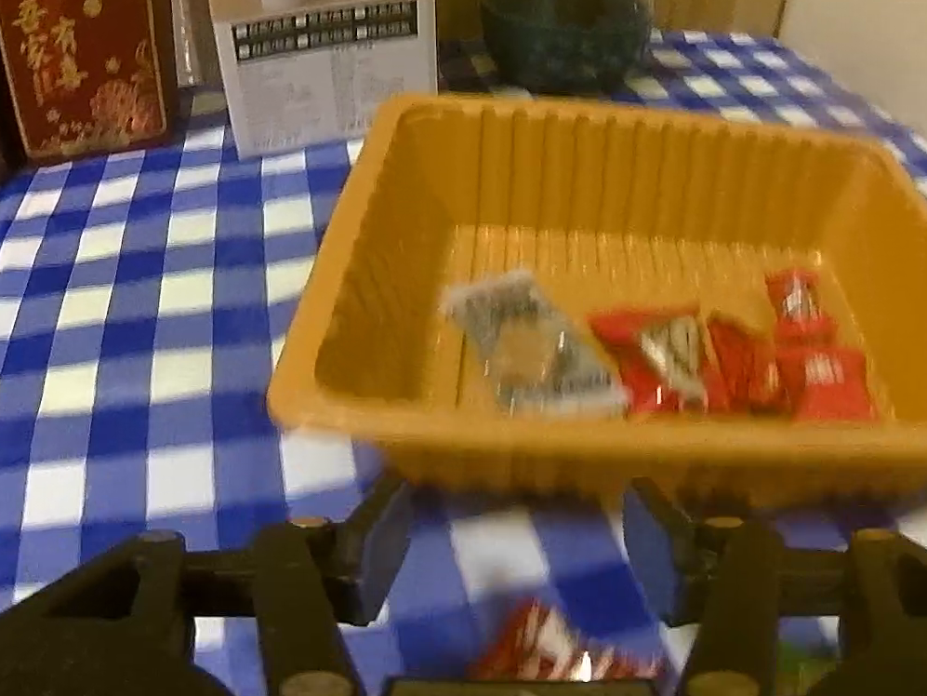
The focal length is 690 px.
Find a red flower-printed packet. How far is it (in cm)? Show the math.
Location: (659, 349)
Edge pixels: (621, 376), (708, 345)
Span in pixels = √((708 − 621)² + (376 − 345)²) = 92 px
Actual span ≈ 3.8 cm
Distance = focal length × actual span / span in pixels = 690 × 3.8 / 92 = 28.5 cm
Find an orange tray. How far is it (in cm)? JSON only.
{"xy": [623, 206], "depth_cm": 35.6}
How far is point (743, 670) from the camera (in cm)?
6.2
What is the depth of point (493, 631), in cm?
20.8
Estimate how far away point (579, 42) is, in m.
0.452
